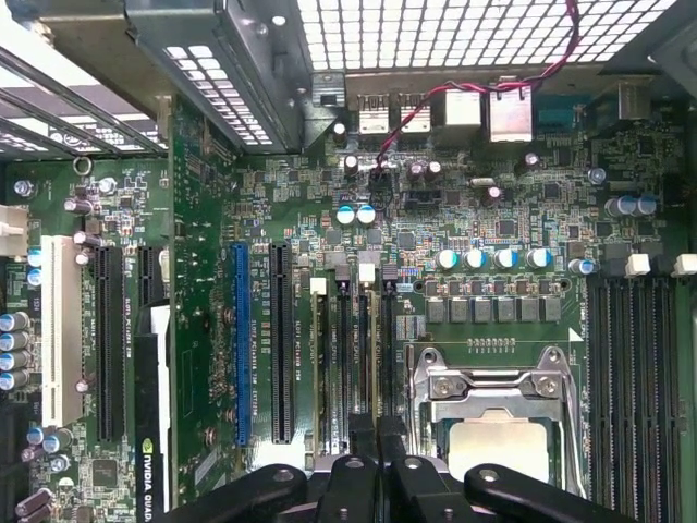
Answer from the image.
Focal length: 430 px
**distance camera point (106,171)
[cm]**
20.6 centimetres or so.

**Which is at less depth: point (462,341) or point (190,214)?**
The closer one is point (190,214).

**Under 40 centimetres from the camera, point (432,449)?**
yes

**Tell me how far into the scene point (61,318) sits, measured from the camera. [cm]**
Its depth is about 19.2 centimetres.

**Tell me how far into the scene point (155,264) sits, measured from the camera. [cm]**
19.8 centimetres, roughly.

